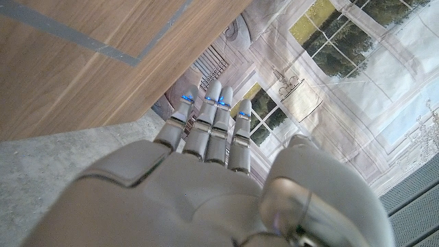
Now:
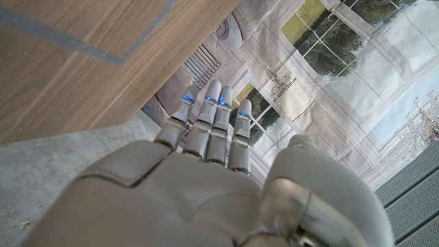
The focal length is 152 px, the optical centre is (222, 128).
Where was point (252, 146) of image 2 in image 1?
[258, 146]
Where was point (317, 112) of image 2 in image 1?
[325, 114]
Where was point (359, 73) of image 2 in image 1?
[369, 75]
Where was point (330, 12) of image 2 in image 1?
[340, 12]
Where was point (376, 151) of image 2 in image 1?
[386, 154]
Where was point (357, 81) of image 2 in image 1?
[366, 83]
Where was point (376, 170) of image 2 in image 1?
[385, 173]
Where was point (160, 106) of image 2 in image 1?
[170, 104]
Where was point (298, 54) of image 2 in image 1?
[307, 55]
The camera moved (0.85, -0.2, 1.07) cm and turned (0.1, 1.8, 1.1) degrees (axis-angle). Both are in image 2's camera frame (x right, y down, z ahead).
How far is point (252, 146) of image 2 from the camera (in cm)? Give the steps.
In image 1: (258, 146)
Lens distortion: small
Corrected for the turn = (258, 146) rotated by (-0.1, -1.8, -1.1) degrees = (253, 145)
Disparity in x = 253 - 252 = 1 px, too small to triangulate
Estimated depth: about 64.8 cm
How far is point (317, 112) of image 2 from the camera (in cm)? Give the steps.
In image 1: (325, 114)
Lens distortion: small
Corrected for the turn = (325, 114) rotated by (-0.1, -1.8, -1.1) degrees = (318, 113)
Disparity in x = 318 - 317 = 1 px, too small to triangulate
Estimated depth: about 57.9 cm
